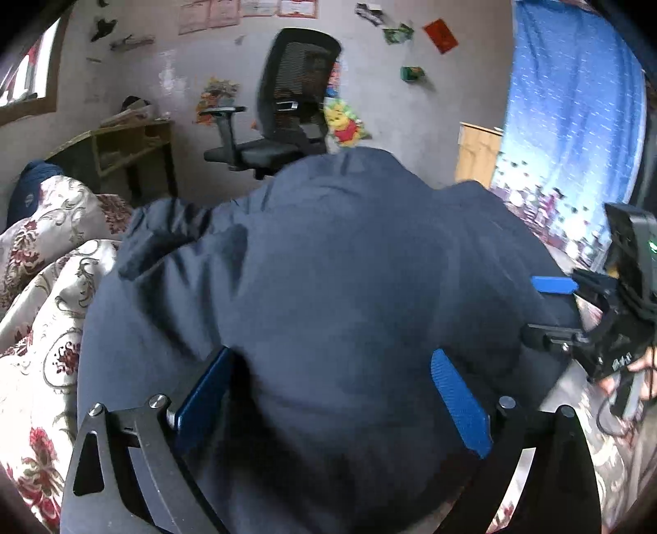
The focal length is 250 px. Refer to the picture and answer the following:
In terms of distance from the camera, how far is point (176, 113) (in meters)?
1.138

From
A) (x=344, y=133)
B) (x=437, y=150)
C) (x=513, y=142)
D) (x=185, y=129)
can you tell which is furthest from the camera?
(x=437, y=150)

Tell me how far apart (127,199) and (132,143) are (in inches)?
27.10

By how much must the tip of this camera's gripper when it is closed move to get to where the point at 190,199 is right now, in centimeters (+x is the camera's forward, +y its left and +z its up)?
(139.3, 98.1, 57.8)

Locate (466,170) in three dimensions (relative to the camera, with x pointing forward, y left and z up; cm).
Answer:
(124.8, -81.9, 63.0)

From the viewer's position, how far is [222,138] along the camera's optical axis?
0.762 m

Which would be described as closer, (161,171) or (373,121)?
(161,171)

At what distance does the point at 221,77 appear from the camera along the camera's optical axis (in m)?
1.116

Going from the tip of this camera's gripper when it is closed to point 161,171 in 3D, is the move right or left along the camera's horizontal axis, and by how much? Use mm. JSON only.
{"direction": "left", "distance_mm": 1122}

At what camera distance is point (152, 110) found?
1.034 metres

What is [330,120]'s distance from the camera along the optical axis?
61.25 inches

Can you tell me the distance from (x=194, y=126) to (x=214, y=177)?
402 mm

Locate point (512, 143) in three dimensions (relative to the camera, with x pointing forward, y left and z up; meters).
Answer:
(0.740, -0.775, 0.558)

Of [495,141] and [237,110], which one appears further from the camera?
[495,141]

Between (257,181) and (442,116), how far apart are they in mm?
1709

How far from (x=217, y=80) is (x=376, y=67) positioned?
1137 mm

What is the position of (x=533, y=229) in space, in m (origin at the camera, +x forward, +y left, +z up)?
(0.784, -0.858, 0.194)

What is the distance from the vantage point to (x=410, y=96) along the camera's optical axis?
5.174ft

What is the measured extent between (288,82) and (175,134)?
1026 millimetres

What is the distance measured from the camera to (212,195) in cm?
157.8

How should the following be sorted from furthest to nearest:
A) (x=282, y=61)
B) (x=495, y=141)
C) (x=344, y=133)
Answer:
1. (x=344, y=133)
2. (x=495, y=141)
3. (x=282, y=61)

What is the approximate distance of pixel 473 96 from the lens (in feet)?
5.482

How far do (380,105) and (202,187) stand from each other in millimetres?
1453

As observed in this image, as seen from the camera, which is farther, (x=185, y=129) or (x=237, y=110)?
(x=185, y=129)

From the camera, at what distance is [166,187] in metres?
1.376

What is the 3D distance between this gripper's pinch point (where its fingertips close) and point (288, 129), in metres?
0.883
